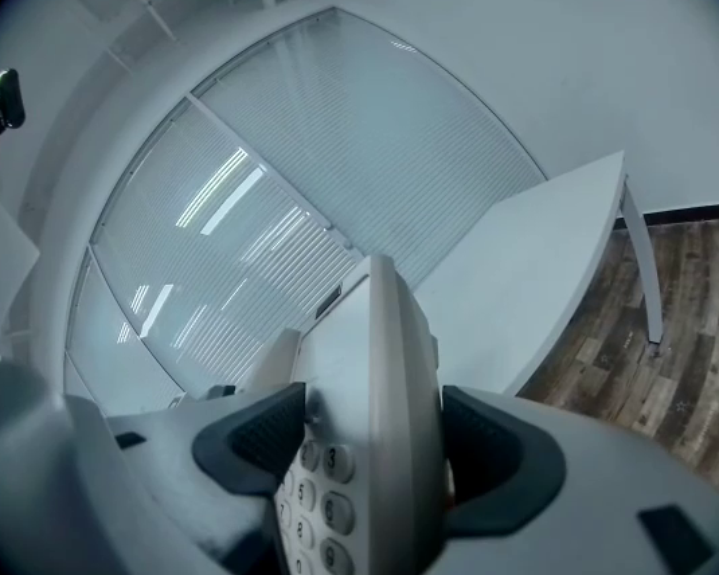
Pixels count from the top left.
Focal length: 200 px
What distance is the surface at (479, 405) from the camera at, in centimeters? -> From where the picture was taken, the surface at (479, 405) is about 7.0cm away.
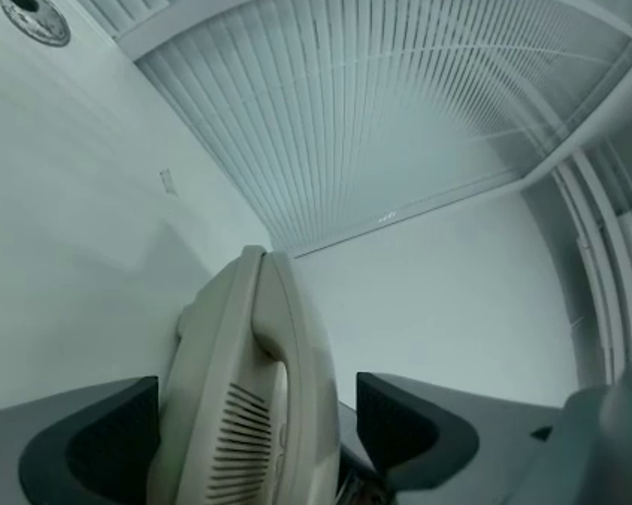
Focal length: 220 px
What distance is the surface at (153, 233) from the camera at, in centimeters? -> From where the picture was taken, the surface at (153, 233) is about 13.7cm away.
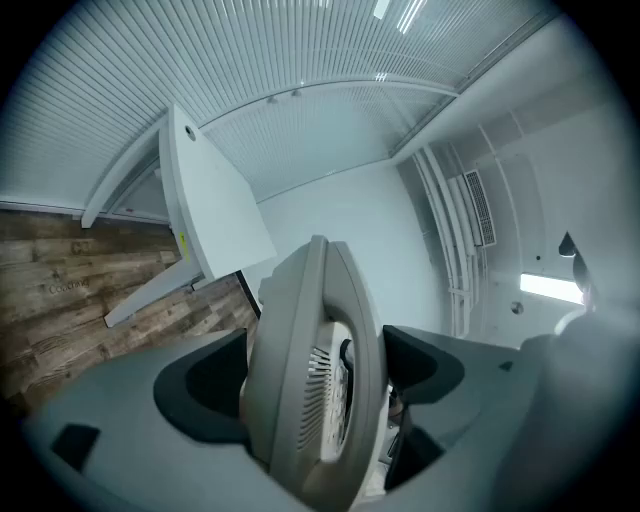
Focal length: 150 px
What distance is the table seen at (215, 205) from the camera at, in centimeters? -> From where the picture was taken, the table seen at (215, 205) is about 42.2cm away.
